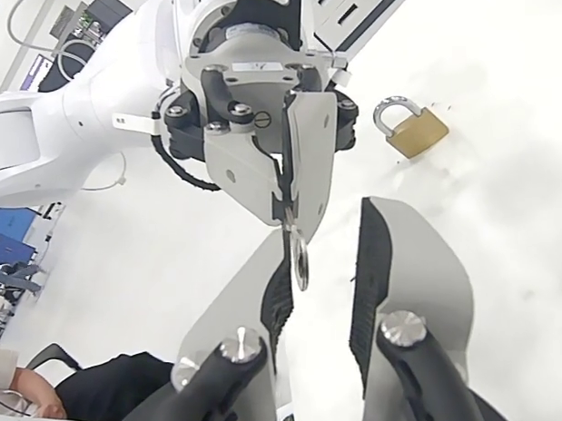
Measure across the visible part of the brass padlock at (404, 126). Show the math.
Real size ≈ 3.8 cm
Edges: (389, 142), (422, 109)
Size in the image = √((422 − 389)² + (142 − 109)²) = 47 px
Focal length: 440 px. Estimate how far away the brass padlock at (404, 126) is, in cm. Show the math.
Distance from the camera = focal length × real size / size in the image = 440 × 3.8 / 47 = 35.6 cm
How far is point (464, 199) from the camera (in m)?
0.32
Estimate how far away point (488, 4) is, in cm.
39.9
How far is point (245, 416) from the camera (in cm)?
8.3
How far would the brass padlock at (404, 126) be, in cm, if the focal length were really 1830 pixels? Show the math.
Distance from the camera = focal length × real size / size in the image = 1830 × 3.8 / 47 = 148.0 cm
